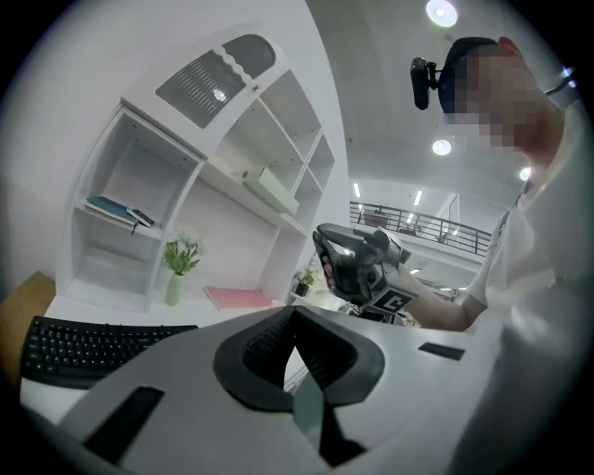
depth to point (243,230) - 0.773 m
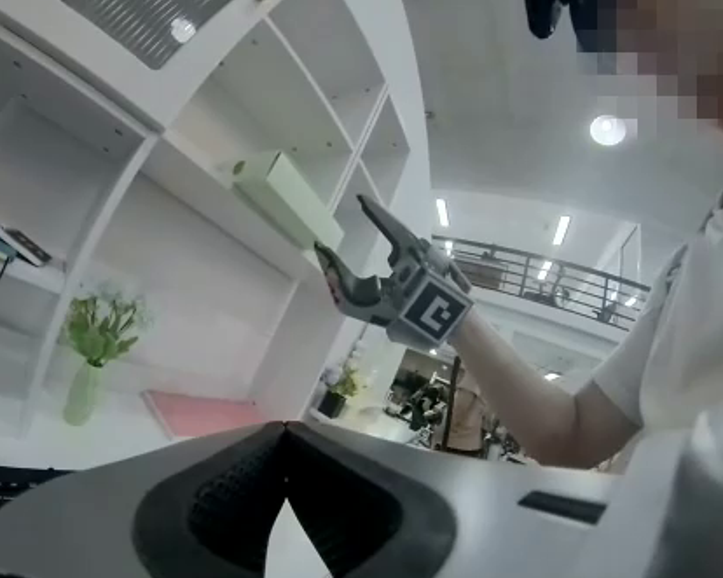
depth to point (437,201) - 5.189 m
